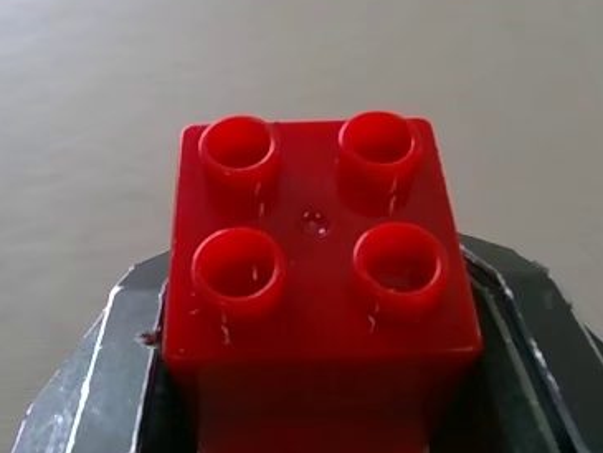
depth of point column 190, row 419
Report lengths in centimeters.

7.4 centimetres.

Is it the small red plastic studded brick at column 316, row 271 or point column 35, row 280 that's farther from the camera?

Point column 35, row 280.

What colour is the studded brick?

The studded brick is red.

Give the depth of point column 542, row 313 relative to the camera. Report lengths in centimeters.

7.1 centimetres.

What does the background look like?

A plain, greyish surface

How far is point column 283, row 247 from me, looking through this camera? Report lengths in centimeters.

7.2 centimetres.

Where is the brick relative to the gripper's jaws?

Between the two jaws

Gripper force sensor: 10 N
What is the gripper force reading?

The gripper force sensor reads 10 N.

